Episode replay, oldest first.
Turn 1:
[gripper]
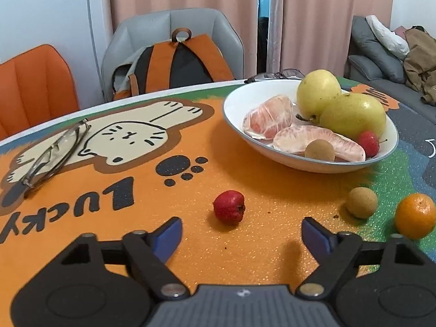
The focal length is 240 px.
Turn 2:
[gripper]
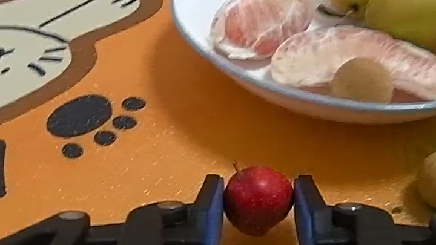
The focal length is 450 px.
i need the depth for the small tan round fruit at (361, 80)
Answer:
0.191 metres
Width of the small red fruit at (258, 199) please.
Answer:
0.024 metres
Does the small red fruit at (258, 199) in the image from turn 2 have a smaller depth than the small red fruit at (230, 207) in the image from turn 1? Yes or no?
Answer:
Yes
